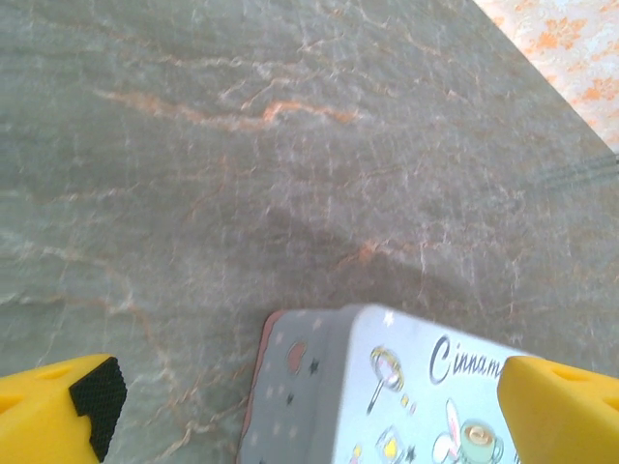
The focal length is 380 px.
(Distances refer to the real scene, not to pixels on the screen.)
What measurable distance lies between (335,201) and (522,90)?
1.216 ft

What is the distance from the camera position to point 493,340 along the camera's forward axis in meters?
0.34

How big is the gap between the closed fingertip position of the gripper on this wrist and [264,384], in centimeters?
10.5

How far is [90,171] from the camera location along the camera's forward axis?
0.17m

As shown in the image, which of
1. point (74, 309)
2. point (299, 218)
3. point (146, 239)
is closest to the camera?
point (74, 309)

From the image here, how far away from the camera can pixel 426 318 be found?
0.29 metres

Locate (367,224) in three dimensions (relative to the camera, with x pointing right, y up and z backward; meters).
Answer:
(0.044, 0.006, -0.271)

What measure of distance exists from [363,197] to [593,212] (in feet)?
1.52

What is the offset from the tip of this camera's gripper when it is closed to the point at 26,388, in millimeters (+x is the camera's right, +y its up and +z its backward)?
(-55, 5, 21)

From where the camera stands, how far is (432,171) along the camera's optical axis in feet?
1.08

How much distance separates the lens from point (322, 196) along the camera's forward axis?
0.826 ft

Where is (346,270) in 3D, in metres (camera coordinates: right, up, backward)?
(0.028, -0.025, -0.254)

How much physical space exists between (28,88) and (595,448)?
0.727 feet

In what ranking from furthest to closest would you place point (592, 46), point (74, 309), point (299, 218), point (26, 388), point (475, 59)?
point (592, 46) → point (475, 59) → point (299, 218) → point (74, 309) → point (26, 388)

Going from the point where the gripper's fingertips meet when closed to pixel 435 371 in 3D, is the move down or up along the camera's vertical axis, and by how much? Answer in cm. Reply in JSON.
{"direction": "down", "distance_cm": 2.9}

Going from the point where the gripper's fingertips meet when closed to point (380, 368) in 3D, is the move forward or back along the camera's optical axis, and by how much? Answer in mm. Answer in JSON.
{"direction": "forward", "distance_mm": 62}

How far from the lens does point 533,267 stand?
0.41 meters

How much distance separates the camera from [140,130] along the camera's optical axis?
19.0cm

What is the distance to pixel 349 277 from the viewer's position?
25.4 centimetres

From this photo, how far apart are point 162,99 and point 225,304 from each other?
0.11m

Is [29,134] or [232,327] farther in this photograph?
[232,327]

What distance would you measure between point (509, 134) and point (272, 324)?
1.221ft

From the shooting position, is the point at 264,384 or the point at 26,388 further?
the point at 264,384

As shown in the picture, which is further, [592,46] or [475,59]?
[592,46]

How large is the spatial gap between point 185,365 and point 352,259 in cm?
12.6

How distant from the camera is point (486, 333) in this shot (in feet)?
1.10

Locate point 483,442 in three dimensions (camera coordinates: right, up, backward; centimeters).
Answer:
(8.8, -10.4, -18.6)
